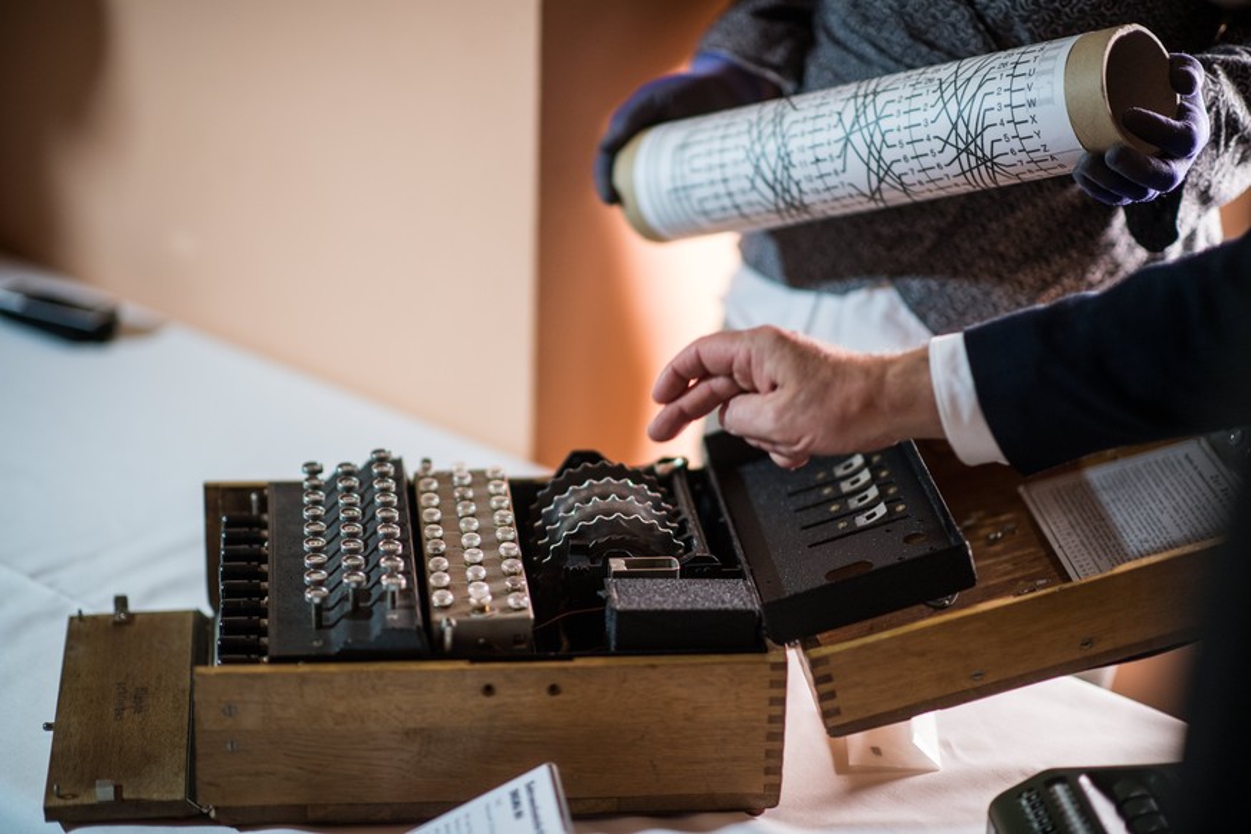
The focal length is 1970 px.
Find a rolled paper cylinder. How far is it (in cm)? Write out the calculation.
Position in the image: (893, 136)
Endpoints: (618, 192), (1168, 76)
Span in the image = √((1168 − 618)² + (192 − 76)²) = 562 px
Physical span ≈ 36.7 cm
Distance from the camera = focal length × physical span ÷ span in the image = 1970 × 36.7 ÷ 562 = 128.6 cm
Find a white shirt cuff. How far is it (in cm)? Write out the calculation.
Position in the image: (960, 403)
Endpoints: (939, 336), (980, 463)
Span in the image = √((980 − 939)² + (463 − 336)²) = 133 px
Physical span ≈ 7.9 cm
Distance from the camera = focal length × physical span ÷ span in the image = 1970 × 7.9 ÷ 133 = 117.0 cm
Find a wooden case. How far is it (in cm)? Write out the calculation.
Position in the image: (638, 694)
Endpoints: (45, 797), (1197, 591)
Span in the image = √((1197 − 45)² + (797 − 591)²) = 1170 px
Physical span ≈ 68.8 cm
Distance from the camera = focal length × physical span ÷ span in the image = 1970 × 68.8 ÷ 1170 = 115.8 cm
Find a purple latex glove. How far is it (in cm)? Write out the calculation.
Position in the image: (677, 103)
Endpoints: (595, 155), (745, 69)
Span in the image = √((745 − 595)² + (155 − 69)²) = 173 px
Physical span ≈ 13.4 cm
Distance from the camera = focal length × physical span ÷ span in the image = 1970 × 13.4 ÷ 173 = 152.6 cm
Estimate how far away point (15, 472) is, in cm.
159.8
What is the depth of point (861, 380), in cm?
117.6
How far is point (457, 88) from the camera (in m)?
1.764
